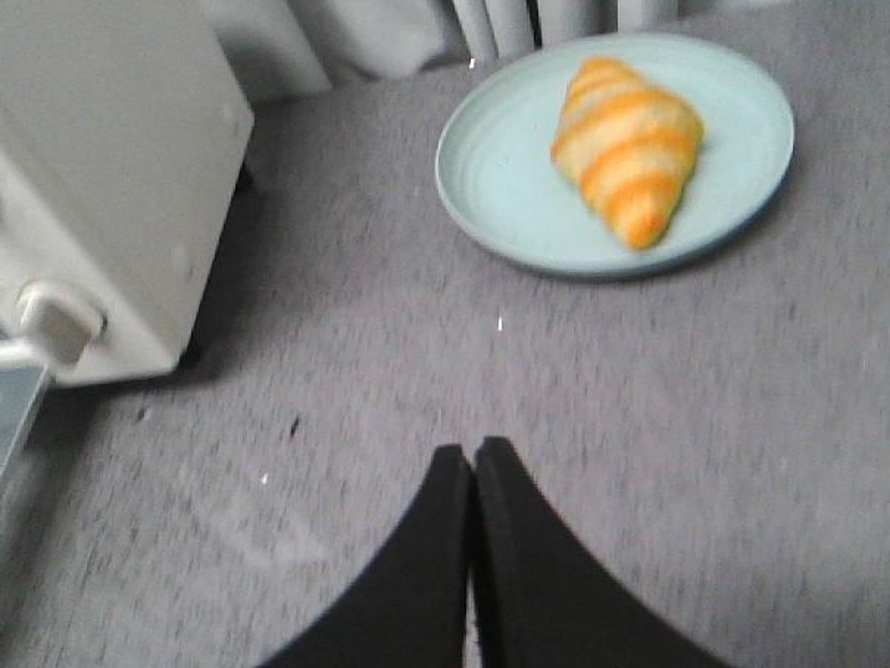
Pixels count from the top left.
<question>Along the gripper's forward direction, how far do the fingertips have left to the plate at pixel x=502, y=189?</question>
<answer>33.1 cm.</answer>
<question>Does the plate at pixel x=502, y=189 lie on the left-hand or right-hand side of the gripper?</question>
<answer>Right.</answer>
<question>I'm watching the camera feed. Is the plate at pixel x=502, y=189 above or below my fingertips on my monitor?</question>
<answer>Above.</answer>
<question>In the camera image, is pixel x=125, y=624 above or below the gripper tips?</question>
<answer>Below.</answer>
